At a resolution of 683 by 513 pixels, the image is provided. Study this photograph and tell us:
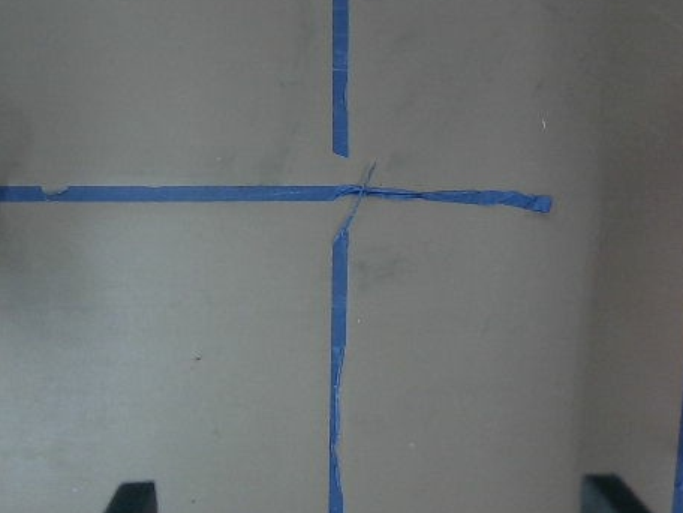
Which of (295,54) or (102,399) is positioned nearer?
(295,54)

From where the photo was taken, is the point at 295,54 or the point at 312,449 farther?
the point at 312,449

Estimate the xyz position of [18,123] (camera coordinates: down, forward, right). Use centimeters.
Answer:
(-8.2, 42.0, -19.9)

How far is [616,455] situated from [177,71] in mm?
381

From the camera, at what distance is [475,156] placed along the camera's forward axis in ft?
1.439

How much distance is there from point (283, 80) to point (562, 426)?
29.1 cm

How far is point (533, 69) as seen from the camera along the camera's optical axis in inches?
16.97

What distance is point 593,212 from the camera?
44.9 centimetres

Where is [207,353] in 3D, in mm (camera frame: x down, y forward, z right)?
(63, 451, -87)

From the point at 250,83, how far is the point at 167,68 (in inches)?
2.04

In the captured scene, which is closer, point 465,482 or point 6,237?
point 6,237

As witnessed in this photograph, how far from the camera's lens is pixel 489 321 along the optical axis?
18.02 inches

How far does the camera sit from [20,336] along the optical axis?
0.443 meters

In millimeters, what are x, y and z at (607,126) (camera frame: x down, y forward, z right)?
(-81, 440, 166)

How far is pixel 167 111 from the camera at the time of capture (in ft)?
1.390

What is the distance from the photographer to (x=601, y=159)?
44.3 centimetres

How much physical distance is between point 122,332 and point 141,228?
69 mm

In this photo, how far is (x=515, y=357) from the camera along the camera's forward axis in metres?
0.463

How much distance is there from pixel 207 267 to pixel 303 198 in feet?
0.248

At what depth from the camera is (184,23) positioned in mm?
415

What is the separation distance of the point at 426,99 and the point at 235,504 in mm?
294
